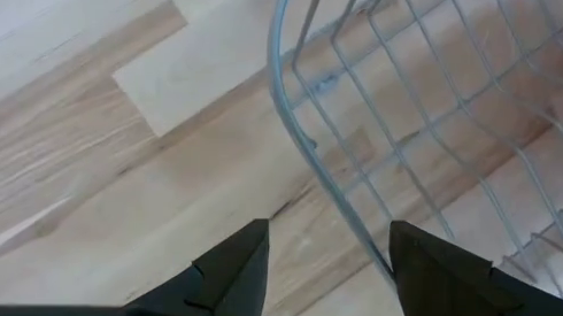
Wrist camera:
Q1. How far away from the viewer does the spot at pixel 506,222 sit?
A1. It's roughly 10.7 in from the lens.

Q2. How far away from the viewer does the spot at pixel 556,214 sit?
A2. 10.8 in from the camera.

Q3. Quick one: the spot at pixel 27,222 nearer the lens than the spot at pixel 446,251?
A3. no

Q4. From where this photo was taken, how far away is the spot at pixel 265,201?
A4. 9.4 in or so.

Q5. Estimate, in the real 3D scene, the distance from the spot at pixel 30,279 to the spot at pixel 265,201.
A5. 5.7 in or so.

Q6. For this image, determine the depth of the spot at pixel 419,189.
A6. The spot at pixel 419,189 sits about 10.0 in away.

